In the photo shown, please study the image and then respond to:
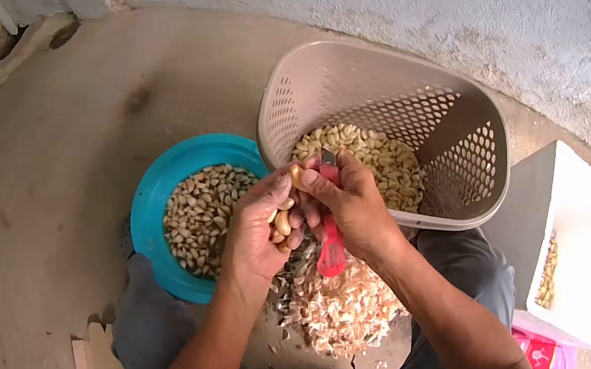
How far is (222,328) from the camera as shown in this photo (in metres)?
0.331

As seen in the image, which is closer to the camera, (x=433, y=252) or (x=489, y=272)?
(x=489, y=272)

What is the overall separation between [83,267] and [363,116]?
3.356ft

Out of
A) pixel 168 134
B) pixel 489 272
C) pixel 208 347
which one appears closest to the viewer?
pixel 208 347

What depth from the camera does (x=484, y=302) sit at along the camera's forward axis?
0.344 metres

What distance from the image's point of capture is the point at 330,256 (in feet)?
1.235

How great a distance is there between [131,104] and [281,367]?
1023 mm

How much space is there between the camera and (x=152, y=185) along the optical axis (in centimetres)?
72.9

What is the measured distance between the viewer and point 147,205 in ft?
2.415

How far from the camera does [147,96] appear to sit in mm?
1025

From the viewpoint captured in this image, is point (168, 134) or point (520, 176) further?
point (168, 134)

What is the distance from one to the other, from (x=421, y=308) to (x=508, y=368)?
0.455ft

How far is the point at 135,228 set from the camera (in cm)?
71.4

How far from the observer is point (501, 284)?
0.347 metres

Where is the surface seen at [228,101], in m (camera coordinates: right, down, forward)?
(-0.215, -0.271, 0.982)

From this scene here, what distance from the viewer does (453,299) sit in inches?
11.97

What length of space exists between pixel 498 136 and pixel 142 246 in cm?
83.8

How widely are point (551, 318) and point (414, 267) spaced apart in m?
0.414

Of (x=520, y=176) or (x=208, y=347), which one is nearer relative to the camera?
(x=208, y=347)

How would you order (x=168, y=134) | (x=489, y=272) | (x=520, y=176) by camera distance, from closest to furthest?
(x=489, y=272) < (x=520, y=176) < (x=168, y=134)

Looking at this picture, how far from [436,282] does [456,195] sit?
0.401 metres

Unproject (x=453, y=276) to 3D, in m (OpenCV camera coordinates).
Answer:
(0.224, 0.125, 0.389)

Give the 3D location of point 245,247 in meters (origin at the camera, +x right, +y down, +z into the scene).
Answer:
(-0.057, 0.071, 0.344)
